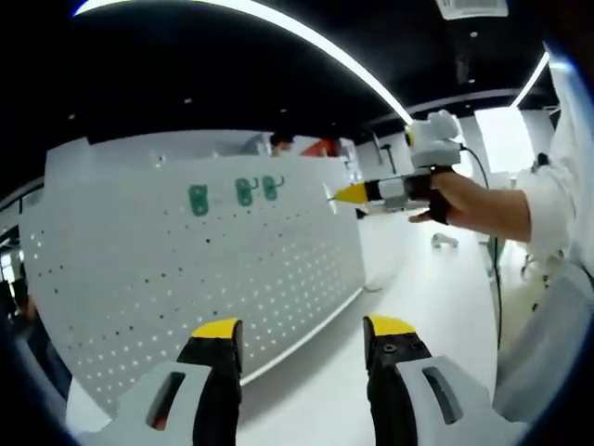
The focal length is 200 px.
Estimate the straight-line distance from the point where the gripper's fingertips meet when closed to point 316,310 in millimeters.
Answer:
306

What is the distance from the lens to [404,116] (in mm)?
3660

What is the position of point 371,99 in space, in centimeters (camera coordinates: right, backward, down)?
(149.0, -325.9, -262.7)

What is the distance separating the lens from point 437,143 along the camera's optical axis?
178 millimetres

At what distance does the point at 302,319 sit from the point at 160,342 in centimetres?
26.9

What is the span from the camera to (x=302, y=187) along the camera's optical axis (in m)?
0.39

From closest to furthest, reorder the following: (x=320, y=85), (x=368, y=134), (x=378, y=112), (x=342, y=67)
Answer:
(x=342, y=67) → (x=320, y=85) → (x=378, y=112) → (x=368, y=134)

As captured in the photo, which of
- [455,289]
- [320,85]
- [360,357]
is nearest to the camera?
[360,357]

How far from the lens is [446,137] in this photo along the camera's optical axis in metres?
0.17

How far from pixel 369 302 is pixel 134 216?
1.692 feet

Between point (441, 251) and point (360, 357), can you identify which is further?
point (441, 251)

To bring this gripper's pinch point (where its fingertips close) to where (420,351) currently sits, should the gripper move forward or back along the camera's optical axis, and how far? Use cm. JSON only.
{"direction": "back", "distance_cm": 6.3}

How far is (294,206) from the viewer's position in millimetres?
375

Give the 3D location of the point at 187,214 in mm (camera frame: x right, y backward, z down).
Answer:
(-152, -239, -18)

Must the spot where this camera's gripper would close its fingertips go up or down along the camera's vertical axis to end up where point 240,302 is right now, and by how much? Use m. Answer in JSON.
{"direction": "down", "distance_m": 0.066}

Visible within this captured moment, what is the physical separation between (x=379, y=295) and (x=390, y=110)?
15.880ft

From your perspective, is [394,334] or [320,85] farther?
[320,85]

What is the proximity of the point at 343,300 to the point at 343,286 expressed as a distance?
3.7 cm

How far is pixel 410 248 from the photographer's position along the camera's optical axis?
0.74 m

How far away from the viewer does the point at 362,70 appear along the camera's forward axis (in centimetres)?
190.4

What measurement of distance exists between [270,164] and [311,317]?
314 millimetres

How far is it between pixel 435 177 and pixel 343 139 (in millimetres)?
5068

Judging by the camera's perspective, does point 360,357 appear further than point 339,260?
No

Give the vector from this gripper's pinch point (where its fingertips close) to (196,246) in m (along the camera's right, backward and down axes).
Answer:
(-0.139, -0.120, -0.024)

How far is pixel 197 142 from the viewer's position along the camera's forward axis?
2.45 m

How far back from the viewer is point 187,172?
239 mm

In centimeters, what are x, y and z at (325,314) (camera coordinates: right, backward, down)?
(5.9, -41.7, 19.8)
